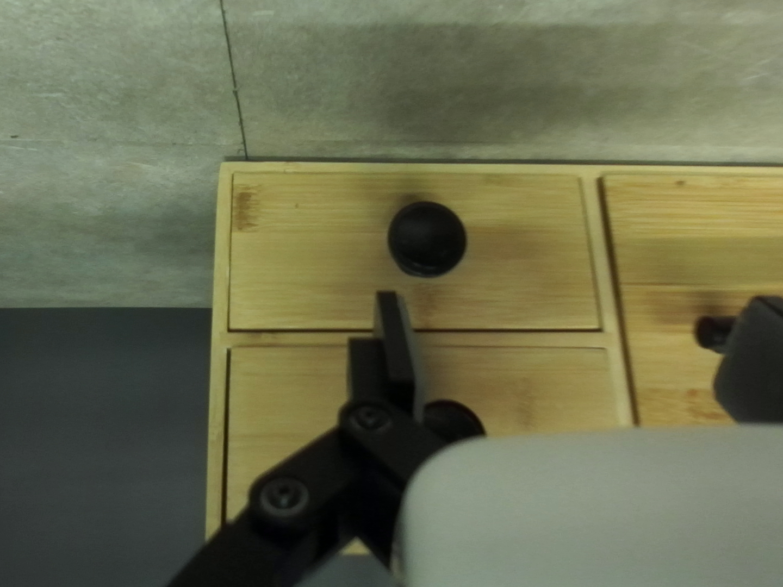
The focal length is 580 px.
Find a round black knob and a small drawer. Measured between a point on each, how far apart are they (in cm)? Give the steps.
Round black knob: at (427, 231), depth: about 22.4 cm
Small drawer: at (311, 261), depth: about 23.8 cm
Gap across the image: about 4.6 cm
Depth gap = 23.8 - 22.4 = 1.4 cm
Total distance = sqrt(gap across the image^2 + depth gap^2) = sqrt(4.6^2 + 1.4^2) = 4.8 cm
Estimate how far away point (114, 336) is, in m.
0.55
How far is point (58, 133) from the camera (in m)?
0.24
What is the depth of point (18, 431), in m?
0.54
